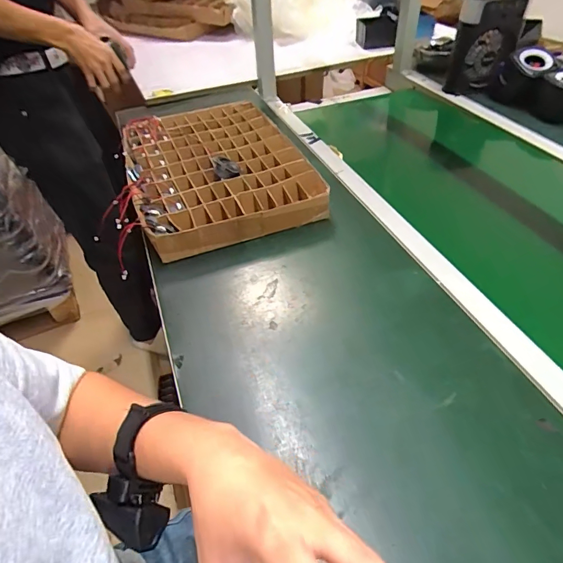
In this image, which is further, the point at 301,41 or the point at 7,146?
the point at 301,41

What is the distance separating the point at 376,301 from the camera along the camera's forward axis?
577 millimetres

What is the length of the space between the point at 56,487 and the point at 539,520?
419 mm

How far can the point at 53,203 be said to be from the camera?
114.7 cm

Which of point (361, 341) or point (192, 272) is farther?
point (192, 272)

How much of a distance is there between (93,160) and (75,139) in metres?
0.060

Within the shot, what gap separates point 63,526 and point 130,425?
0.084 m

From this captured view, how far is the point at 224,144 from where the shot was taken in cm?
83.9

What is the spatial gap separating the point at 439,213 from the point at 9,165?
127.7cm

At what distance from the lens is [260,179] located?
0.736 metres

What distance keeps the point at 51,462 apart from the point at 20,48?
0.977 m

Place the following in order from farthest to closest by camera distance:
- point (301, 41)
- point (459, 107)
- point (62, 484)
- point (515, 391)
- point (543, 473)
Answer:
point (301, 41)
point (459, 107)
point (515, 391)
point (543, 473)
point (62, 484)

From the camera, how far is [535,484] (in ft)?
1.316

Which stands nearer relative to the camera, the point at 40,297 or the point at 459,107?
the point at 459,107

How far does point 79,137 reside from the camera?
0.985 m

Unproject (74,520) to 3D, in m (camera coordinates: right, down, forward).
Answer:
(-0.144, 0.166, 0.279)

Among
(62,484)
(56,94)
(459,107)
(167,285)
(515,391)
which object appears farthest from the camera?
(459,107)

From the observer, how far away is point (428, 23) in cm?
138.5

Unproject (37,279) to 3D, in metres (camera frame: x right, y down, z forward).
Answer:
(-0.864, -0.006, 1.423)

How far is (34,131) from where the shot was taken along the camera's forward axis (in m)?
0.982

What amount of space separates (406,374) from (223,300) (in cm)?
27.5

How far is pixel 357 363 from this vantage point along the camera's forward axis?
50.2 centimetres

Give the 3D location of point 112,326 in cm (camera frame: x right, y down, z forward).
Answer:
(-67.7, 18.0, 161.4)
